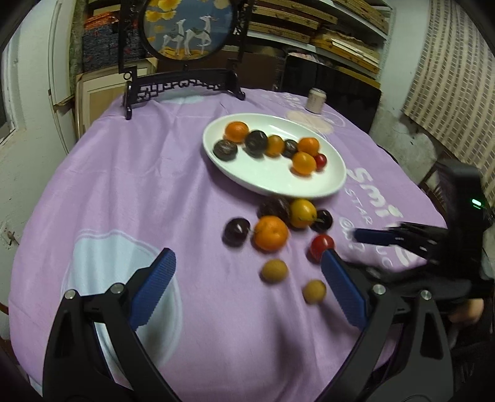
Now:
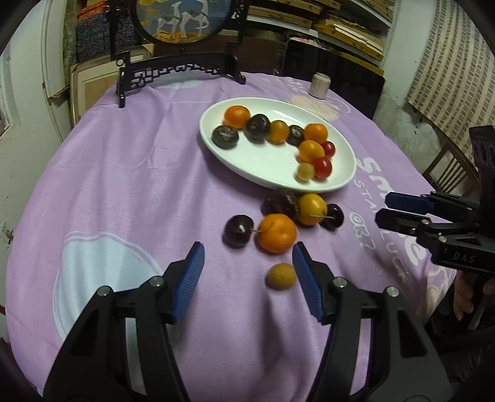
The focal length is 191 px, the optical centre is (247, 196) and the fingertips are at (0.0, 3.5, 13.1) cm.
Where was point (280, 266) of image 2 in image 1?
[272, 262]
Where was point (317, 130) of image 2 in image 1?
[309, 143]
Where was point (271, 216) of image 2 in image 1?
[264, 218]
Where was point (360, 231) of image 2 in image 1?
[349, 234]
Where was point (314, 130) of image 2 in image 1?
[307, 143]
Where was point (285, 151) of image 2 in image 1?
[280, 163]
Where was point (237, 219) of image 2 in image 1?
[235, 221]
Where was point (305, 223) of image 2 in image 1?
[297, 226]
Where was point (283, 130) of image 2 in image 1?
[278, 144]
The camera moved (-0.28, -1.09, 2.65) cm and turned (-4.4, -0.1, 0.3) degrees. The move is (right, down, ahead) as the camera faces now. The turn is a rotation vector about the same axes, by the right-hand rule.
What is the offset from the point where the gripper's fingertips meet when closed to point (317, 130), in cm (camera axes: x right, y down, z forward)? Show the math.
In image 1: (309, 143)
Lens distortion: small
Without the rotation = (309, 143) rotated by (4.4, 0.1, -0.3) degrees = (311, 126)
Shift in x = 311 - 317 = -6 px, too small to triangulate
Estimated depth ~ 27.1 cm
Right of the camera ~ 10.9 cm
Down from the camera ~ -10.2 cm
From the fingertips = (right, down, depth) - fingertips = (10.9, -10.2, 27.1) - (0.0, 3.5, 13.1) = (10.9, -13.7, 14.0) cm
Would closing now pinch that exact spot? no
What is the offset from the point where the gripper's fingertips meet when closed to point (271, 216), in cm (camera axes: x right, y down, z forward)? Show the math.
In image 1: (264, 218)
Lens distortion: small
Without the rotation = (264, 218) rotated by (4.4, 0.1, -0.3) degrees = (264, 203)
Shift in y = 203 - 216 = -13 px
Pixels from centre = 203 - 196 = 7 px
Depth = (focal length * move down - pixels from centre * move ahead) / shift = (191 * (-1.09) - 7 * 2.65) / (-13) = (-208.19 - 18.55) / (-13) = -226.74 / (-13) = 17.4 cm
Right of the camera = (x - centre x) * depth / focal length = (271 - 247) * 17.4 / 191 = 2.2 cm
Down from the camera = (y - centre y) * depth / focal length = (216 - 196) * 17.4 / 191 = 1.8 cm
From the fingertips = (right, down, depth) - fingertips = (2.2, 1.8, 17.4) - (0.0, 3.5, 13.1) = (2.2, -1.7, 4.3) cm
Would closing now pinch that exact spot? no
